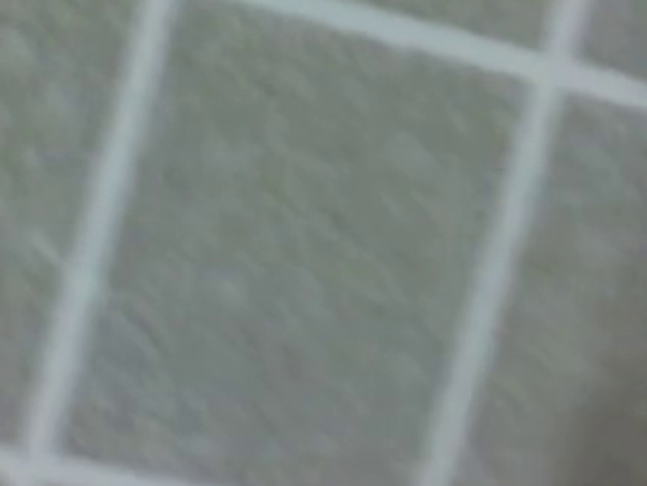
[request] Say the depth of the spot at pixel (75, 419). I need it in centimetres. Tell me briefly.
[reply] The range from the camera to the spot at pixel (75, 419) is 13.6 centimetres.
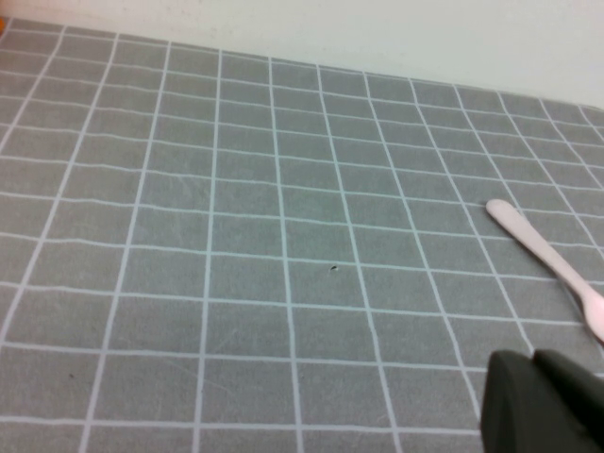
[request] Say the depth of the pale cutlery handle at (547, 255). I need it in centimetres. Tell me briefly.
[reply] The range from the camera to the pale cutlery handle at (547, 255) is 40.9 centimetres.
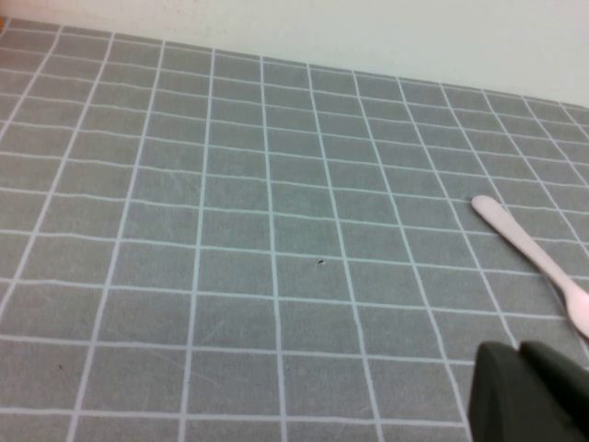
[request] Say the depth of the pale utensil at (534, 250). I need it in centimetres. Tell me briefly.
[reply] The range from the camera to the pale utensil at (534, 250) is 40.8 centimetres.
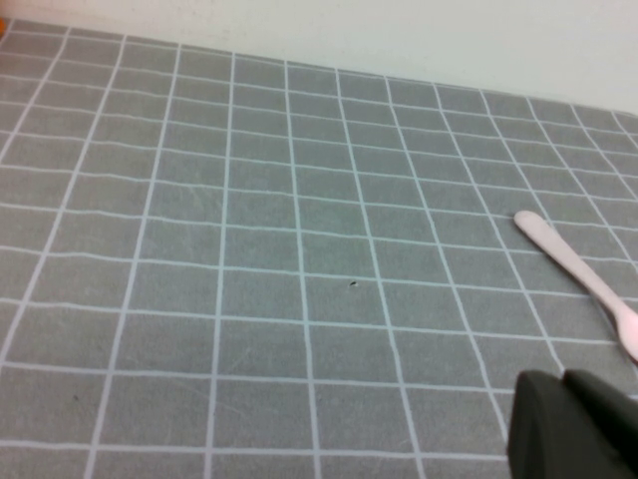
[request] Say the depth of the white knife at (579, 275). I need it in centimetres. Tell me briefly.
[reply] The range from the camera to the white knife at (579, 275) is 40.5 centimetres.
